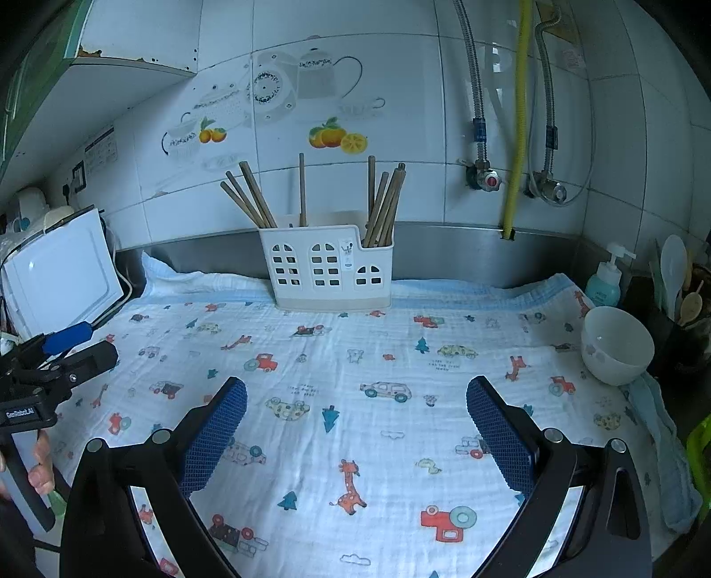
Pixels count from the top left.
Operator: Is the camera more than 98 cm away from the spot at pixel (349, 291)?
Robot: No
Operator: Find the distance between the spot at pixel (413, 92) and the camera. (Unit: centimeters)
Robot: 34.6 cm
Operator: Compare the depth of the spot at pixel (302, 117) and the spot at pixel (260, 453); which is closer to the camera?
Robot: The spot at pixel (260, 453)
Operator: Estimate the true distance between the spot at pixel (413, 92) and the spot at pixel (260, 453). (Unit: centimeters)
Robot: 53.9 cm
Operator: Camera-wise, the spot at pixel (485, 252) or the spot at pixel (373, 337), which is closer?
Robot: The spot at pixel (373, 337)
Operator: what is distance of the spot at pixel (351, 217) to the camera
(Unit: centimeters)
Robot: 41.0 cm
